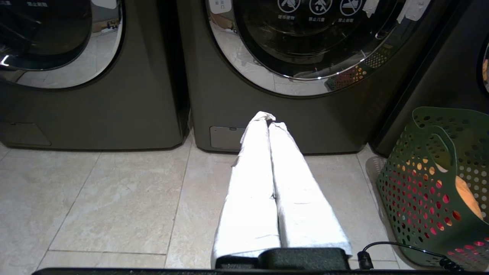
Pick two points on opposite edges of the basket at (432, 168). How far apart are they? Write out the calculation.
Physical size ≈ 40.1 cm
Opposite edges: (432, 107), (432, 251)
Size in the image = 251 - 107 = 144 px
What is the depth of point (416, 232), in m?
0.65
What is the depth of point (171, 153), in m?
0.95
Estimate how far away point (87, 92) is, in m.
0.74
